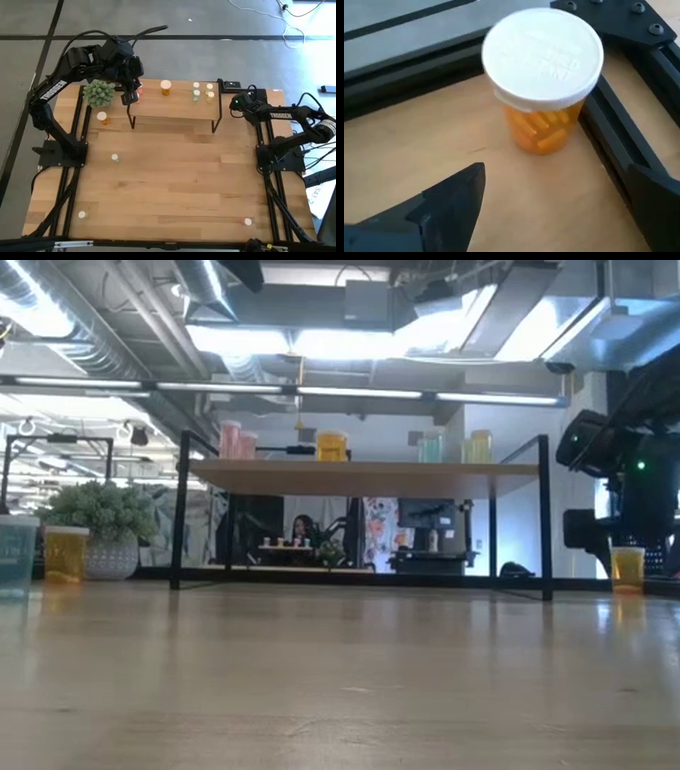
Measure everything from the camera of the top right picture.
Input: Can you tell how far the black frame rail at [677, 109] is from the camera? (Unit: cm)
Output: 14.4 centimeters
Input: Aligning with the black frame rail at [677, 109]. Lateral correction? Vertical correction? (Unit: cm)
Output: 7.6 centimeters to the right; 1.7 centimeters up
